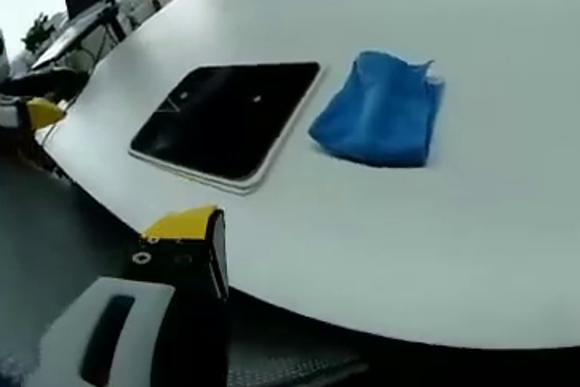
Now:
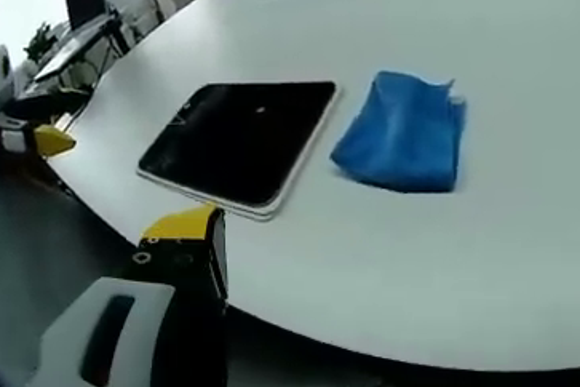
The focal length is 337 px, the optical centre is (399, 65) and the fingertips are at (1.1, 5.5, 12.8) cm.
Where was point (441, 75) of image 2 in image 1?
[421, 56]
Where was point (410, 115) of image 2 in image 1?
[387, 93]
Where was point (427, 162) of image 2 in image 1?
[402, 138]
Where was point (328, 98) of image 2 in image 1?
[311, 78]
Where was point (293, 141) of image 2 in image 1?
[276, 119]
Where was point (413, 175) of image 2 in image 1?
[387, 150]
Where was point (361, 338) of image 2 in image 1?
[349, 314]
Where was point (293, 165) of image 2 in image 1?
[274, 142]
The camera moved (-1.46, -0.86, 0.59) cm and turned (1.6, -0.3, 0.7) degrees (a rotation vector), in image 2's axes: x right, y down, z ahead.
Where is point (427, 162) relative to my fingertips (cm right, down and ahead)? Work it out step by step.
In image 1: (402, 138)
Lens distortion: small
With the camera's turn undone = (402, 138) rotated by (-1.6, 0.3, -0.7) degrees = (405, 148)
Parallax in x = 405 − 427 = -22 px
Pixels from centre = 405 − 399 = 6 px
Depth = (focal length × move right − pixels from centre × move ahead) ÷ parallax = (337 × (-1.46) − 6 × 0.59) ÷ (-22) = (-492.02 − 3.54) ÷ (-22) = -495.56 ÷ (-22) = 22.5 cm
Right of the camera ≈ 1.9 cm
Down from the camera ≈ 6.7 cm
Offset = (right, down, depth) − fingertips = (1.9, 6.7, 22.5) − (1.1, 5.5, 12.8) = (0.8, 1.2, 9.7) cm
Between the fingers? no
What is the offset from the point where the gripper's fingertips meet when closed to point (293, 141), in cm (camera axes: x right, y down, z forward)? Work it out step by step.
In image 1: (276, 119)
Lens distortion: small
With the camera's turn undone = (276, 119) rotated by (-1.6, 0.3, -0.7) degrees = (278, 130)
Parallax in x = 278 − 293 = -15 px
Pixels from centre = 278 − 399 = -121 px
Depth = (focal length × move right − pixels from centre × move ahead) ÷ parallax = (337 × (-1.46) − (-121) × 0.59) ÷ (-15) = (-492.02 − (-71.39)) ÷ (-15) = -420.63 ÷ (-15) = 28.0 cm
Right of the camera ≈ -9.4 cm
Down from the camera ≈ 6.7 cm
Offset = (right, down, depth) − fingertips = (-9.4, 6.7, 28.0) − (1.1, 5.5, 12.8) = (-10.5, 1.2, 15.2) cm
Between the fingers? no
